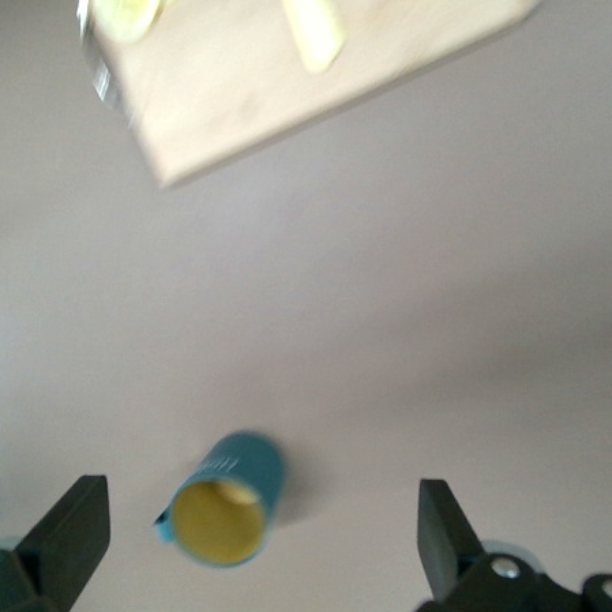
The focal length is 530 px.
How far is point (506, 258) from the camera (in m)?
0.444
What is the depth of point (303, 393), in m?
0.490
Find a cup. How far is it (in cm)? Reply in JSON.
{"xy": [217, 517], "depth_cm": 46.0}
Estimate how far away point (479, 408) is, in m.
0.467
